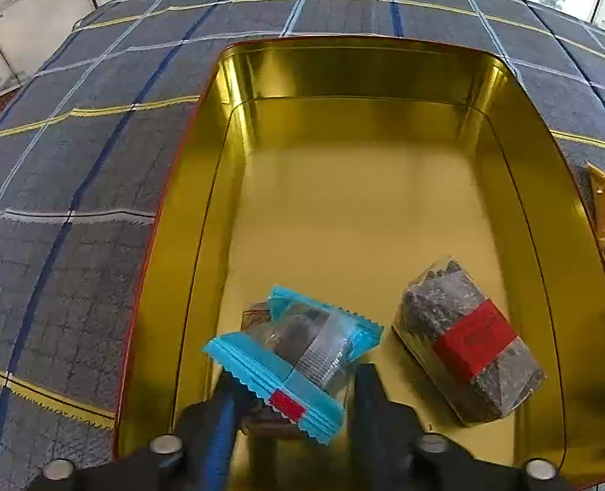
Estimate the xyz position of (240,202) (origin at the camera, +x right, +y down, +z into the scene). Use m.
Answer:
(-0.033, -0.023, 0.197)

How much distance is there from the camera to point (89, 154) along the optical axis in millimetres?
235

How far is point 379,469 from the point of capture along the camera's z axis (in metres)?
0.065

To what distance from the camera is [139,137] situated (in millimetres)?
237

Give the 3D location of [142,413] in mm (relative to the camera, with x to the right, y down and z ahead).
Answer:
(-54, 55, 106)

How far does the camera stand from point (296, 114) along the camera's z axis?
9.13 inches

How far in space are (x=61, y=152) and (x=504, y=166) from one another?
0.316 m

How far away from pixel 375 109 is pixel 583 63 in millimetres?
300

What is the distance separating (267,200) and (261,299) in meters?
0.057

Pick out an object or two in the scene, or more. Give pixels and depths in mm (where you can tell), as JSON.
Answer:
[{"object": "blue-edged clear snack packet", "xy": [294, 351]}, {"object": "open gold tin", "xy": [360, 45], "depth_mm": 203}, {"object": "red label", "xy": [468, 339], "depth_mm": 114}, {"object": "brownish snack", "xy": [257, 315]}]

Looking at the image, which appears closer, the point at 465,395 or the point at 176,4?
the point at 465,395

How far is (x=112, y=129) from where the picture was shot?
24.7 centimetres

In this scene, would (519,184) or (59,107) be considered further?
(59,107)

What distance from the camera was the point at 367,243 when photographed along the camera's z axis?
18.0 cm

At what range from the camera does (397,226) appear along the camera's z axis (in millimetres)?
184

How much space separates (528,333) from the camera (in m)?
0.148

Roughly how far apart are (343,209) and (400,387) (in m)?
0.093

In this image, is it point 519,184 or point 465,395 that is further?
point 519,184
